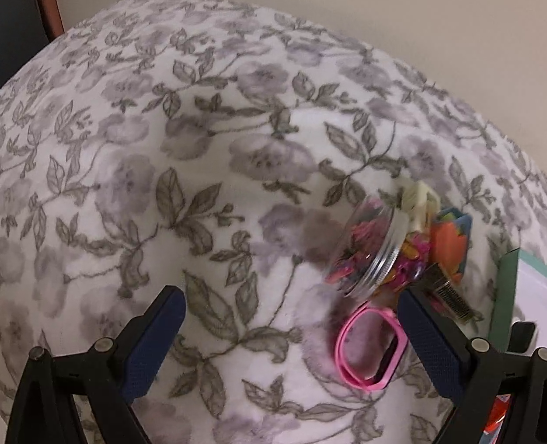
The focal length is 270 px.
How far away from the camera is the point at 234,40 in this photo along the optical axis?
0.313 metres

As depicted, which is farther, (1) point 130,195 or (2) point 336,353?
(1) point 130,195

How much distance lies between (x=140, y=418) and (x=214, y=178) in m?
0.209

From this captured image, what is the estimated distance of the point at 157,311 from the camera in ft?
0.302

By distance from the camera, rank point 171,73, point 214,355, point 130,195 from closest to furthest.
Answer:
point 214,355
point 130,195
point 171,73

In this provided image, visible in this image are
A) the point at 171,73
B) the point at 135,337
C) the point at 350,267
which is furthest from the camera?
the point at 171,73

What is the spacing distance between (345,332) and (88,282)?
0.670 feet

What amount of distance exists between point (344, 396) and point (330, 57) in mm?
386

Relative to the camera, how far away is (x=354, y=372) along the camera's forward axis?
6.53 inches

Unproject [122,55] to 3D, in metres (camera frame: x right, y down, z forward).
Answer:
(-0.228, -0.241, 0.294)

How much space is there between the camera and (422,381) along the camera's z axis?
0.170 metres

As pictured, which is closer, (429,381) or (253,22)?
(429,381)

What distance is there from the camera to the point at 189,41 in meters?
0.309

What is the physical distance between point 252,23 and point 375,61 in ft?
0.659

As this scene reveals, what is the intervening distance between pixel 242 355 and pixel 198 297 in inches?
2.07

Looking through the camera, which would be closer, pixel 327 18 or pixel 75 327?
pixel 75 327

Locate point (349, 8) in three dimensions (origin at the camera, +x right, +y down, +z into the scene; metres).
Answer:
(0.115, -0.339, 0.314)

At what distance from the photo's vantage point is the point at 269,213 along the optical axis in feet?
0.713

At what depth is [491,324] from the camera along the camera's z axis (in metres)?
0.187

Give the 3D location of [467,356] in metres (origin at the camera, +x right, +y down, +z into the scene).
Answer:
(0.058, 0.042, 0.058)

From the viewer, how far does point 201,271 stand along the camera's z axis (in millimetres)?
195

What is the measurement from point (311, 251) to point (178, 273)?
0.342 ft

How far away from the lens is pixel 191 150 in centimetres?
23.5
